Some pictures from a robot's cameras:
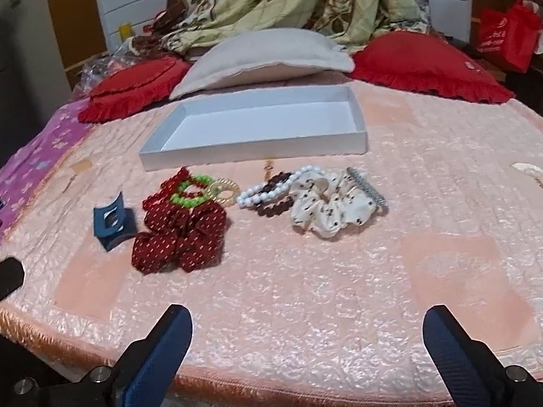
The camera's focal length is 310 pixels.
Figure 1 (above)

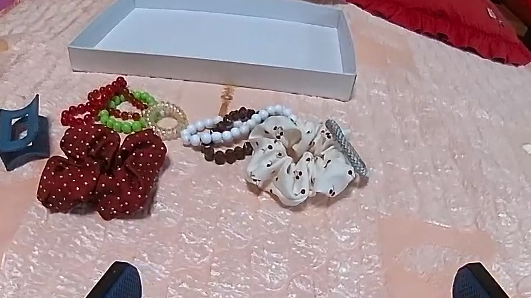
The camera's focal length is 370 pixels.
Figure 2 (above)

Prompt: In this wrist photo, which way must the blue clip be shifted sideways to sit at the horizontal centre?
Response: right

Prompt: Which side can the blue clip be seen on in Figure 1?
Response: left

